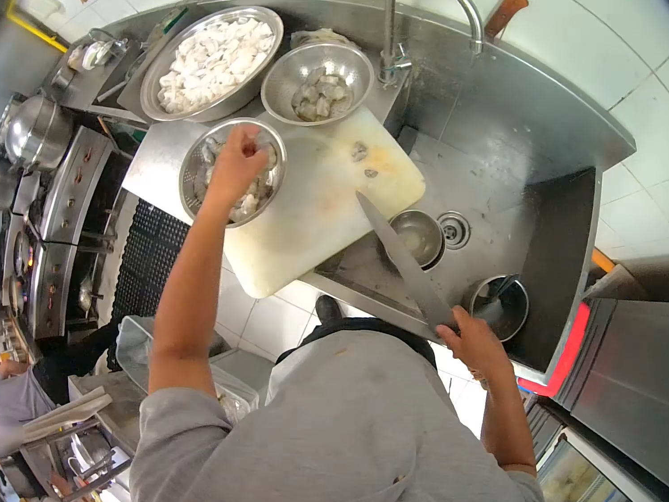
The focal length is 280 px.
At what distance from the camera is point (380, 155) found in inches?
18.97

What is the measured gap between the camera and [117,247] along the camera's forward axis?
1.523 meters

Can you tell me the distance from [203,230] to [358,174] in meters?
0.288

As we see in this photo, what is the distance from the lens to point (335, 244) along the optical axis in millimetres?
479

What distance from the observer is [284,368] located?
1.524 ft

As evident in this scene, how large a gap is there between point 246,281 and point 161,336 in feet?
0.785

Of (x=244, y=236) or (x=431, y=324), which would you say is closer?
(x=431, y=324)

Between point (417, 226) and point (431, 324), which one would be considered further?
point (417, 226)

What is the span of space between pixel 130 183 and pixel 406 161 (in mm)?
697

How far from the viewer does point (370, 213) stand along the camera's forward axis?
1.521 feet

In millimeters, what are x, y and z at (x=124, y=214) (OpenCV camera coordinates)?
(-1476, -270, 1502)

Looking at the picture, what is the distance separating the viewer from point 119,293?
1.503 meters

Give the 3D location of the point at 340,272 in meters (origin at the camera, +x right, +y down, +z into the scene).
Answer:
(0.016, 0.062, 0.780)

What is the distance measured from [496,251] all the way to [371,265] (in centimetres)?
40.2

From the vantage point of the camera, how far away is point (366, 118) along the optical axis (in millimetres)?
494

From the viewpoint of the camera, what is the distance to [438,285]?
2.529ft

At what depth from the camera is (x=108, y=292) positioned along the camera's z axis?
1528 millimetres

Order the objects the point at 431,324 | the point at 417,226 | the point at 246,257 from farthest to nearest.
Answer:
the point at 417,226
the point at 246,257
the point at 431,324

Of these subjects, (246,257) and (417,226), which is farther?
(417,226)

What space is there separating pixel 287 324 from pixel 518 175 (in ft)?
3.927

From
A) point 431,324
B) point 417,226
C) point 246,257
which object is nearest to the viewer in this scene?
point 431,324

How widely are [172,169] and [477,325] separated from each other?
28.57 inches

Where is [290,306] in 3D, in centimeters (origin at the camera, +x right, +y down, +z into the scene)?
(-22.5, 28.0, 136.7)
